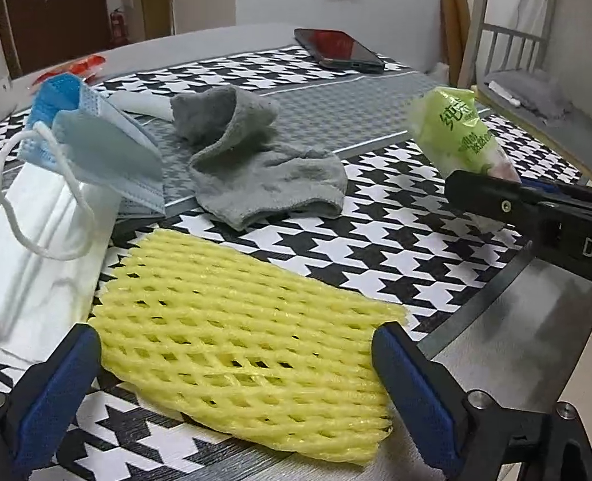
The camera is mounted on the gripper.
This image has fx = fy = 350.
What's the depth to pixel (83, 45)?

Depth: 275.7 centimeters.

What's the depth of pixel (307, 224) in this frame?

About 17.6 centimeters from the camera.

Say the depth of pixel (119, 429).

It's roughly 9.7 centimeters from the lens.

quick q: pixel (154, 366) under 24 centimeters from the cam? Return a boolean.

true

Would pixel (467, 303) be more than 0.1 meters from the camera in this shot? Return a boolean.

true

